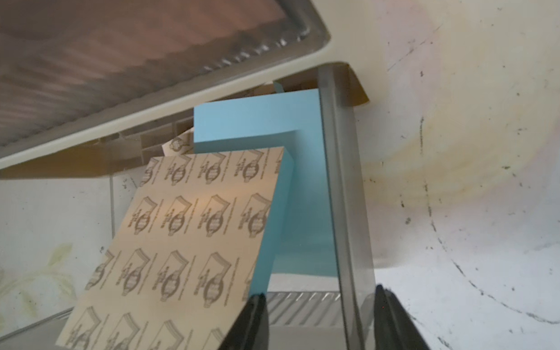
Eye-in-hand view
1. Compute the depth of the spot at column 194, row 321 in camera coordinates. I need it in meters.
Around 0.108 meters.
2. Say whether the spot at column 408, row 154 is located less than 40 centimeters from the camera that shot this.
Yes
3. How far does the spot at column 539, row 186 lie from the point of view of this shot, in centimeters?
The spot at column 539, row 186 sits about 12.9 centimeters away.
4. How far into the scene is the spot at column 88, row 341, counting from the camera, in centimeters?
It's 12.1 centimeters away.
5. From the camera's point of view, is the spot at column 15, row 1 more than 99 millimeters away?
No
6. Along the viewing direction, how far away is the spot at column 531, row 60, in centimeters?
It's 12.9 centimeters away.
